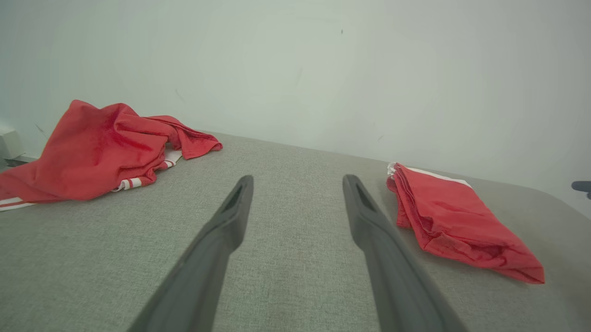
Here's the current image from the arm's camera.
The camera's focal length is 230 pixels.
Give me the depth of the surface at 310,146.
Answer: Approx. 68.1 cm.
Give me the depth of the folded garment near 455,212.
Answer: Approx. 27.1 cm.
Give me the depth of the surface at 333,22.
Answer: Approx. 53.0 cm.
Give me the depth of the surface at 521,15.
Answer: Approx. 50.8 cm.
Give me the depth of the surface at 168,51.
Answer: Approx. 56.1 cm.
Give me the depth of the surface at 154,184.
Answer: Approx. 29.3 cm.
